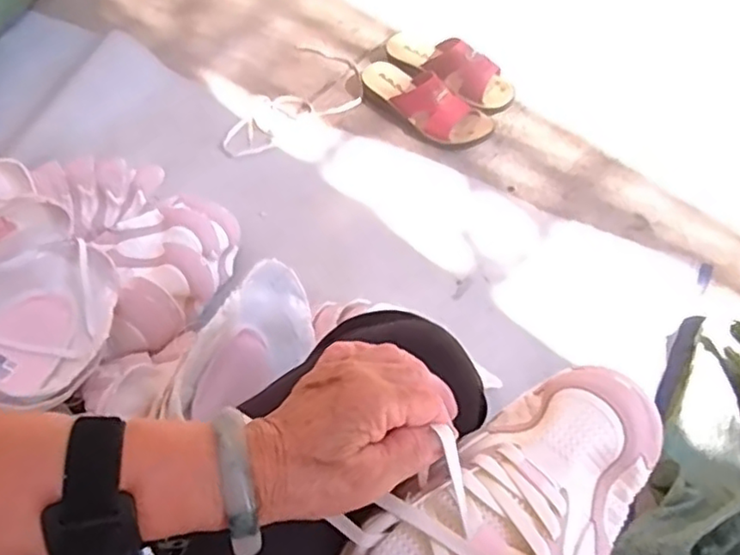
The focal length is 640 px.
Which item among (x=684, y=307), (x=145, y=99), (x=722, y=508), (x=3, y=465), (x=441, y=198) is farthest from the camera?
(x=145, y=99)

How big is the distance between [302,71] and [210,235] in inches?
16.41

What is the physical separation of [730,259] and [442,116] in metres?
0.441

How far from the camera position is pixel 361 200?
3.090 ft

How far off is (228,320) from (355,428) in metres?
0.307

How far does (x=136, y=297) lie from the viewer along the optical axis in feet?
2.338

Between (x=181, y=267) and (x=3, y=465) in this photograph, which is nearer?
(x=3, y=465)

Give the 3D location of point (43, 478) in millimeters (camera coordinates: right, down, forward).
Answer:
(-132, 81, 258)

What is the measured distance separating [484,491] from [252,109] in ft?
2.689

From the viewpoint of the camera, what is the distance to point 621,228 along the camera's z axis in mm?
902

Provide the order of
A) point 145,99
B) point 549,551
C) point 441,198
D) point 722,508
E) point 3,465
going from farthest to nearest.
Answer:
point 145,99 → point 441,198 → point 722,508 → point 549,551 → point 3,465

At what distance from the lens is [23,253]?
0.665 metres

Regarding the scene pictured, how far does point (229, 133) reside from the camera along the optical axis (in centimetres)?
99.9

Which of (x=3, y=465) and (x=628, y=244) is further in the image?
(x=628, y=244)

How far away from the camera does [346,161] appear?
0.973 m

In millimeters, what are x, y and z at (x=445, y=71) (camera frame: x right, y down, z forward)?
(117, -320, 1002)

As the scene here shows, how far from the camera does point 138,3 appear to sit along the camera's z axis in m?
1.181

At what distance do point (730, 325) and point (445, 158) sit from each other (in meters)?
0.444

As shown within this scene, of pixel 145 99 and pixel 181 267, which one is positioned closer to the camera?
pixel 181 267

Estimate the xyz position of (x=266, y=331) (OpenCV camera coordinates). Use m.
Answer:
(-0.103, 0.053, 0.634)

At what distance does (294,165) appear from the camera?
0.970 metres

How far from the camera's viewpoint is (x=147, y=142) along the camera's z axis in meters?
0.996

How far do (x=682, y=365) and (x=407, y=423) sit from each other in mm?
615
